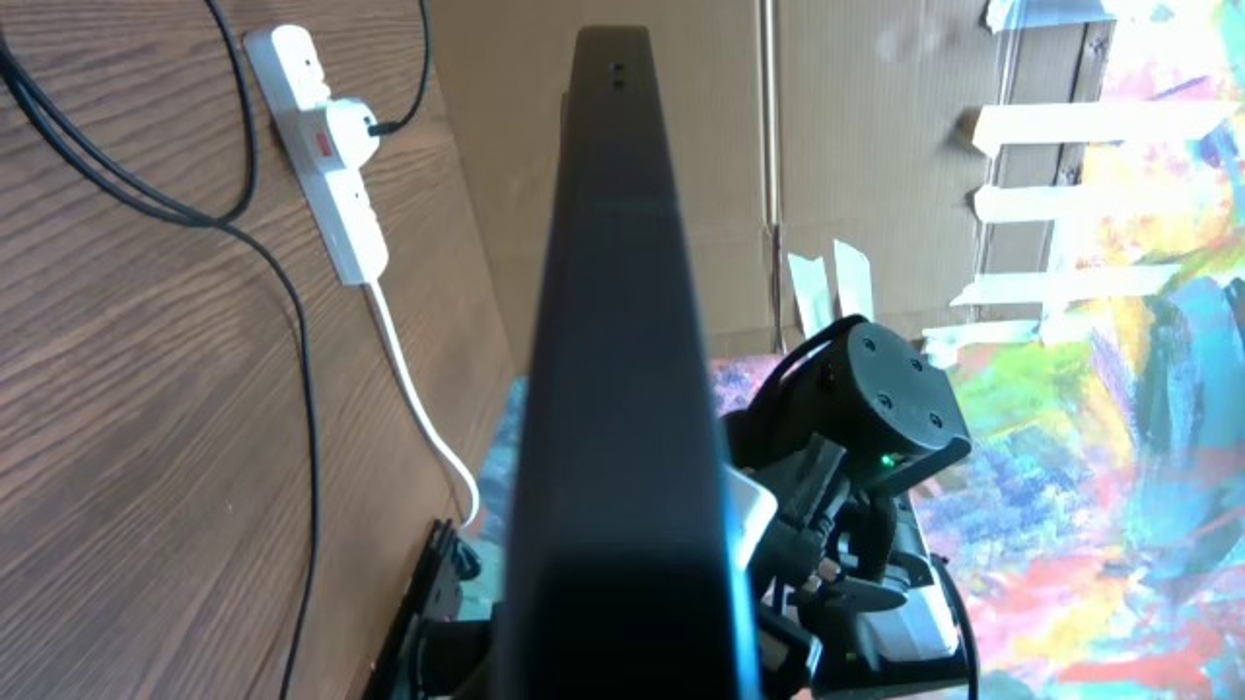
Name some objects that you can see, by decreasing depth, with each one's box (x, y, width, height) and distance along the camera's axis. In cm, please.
colorful painting: [480, 0, 765, 700]; 121.1 cm
brown cardboard sheet: [432, 0, 653, 369]; 84.1 cm
white power plug: [245, 25, 144, 261]; 48.1 cm

